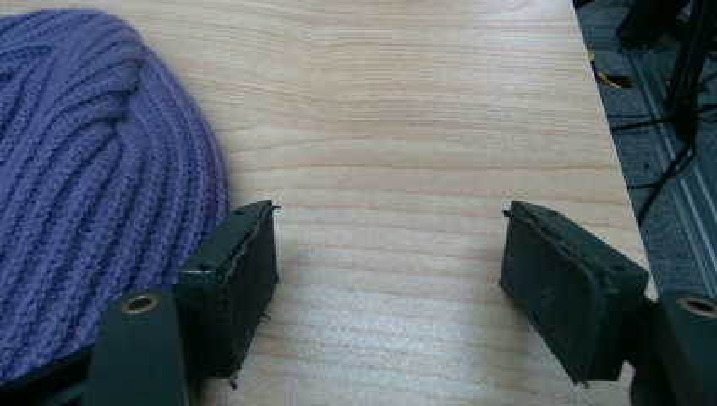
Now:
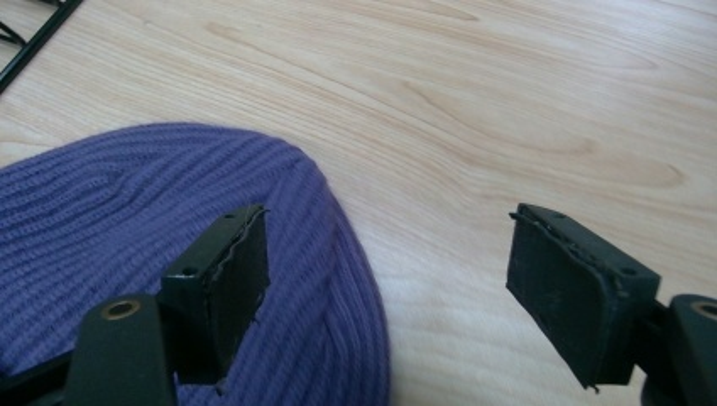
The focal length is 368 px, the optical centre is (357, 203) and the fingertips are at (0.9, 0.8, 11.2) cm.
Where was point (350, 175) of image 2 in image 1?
[186, 54]
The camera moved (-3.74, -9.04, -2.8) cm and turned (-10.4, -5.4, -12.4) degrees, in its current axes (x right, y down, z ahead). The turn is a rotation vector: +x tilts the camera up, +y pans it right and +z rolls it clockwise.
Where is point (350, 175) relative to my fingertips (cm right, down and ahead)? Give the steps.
Same point in image 1: (186, 54)
Lens distortion: small
Corrected for the turn = (186, 54) rotated by (10.4, 5.4, 12.4) degrees = (256, -56)
Parallax in y = -56 − 175 = -231 px
Pixels from centre = -56 − 203 = -259 px
Depth = (focal length × move down − pixels from centre × move ahead) / parallax = (368 × (-9.04) − (-259) × (-2.8)) / (-231) = (-3326.72 − 725.2) / (-231) = -4051.92 / (-231) = 17.5 cm
Right of the camera = (x − centre x) × depth / focal length = (350 − 357) × 17.5 / 368 = -0.3 cm
Down from the camera = (y − centre y) × depth / focal length = (175 − 203) × 17.5 / 368 = -1.3 cm
Offset = (right, down, depth) − fingertips = (-0.3, -1.3, 17.5) − (0.9, 0.8, 11.2) = (-1.2, -2.1, 6.3) cm
Would closing now pinch that exact spot? no
